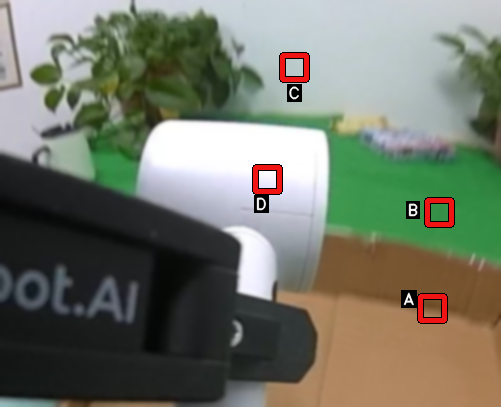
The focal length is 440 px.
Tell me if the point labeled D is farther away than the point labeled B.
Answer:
No
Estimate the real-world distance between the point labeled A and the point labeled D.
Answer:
Approx. 35 centimetres
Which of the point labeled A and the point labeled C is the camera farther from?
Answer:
The point labeled C
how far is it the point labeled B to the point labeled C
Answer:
Approx. 54 centimetres
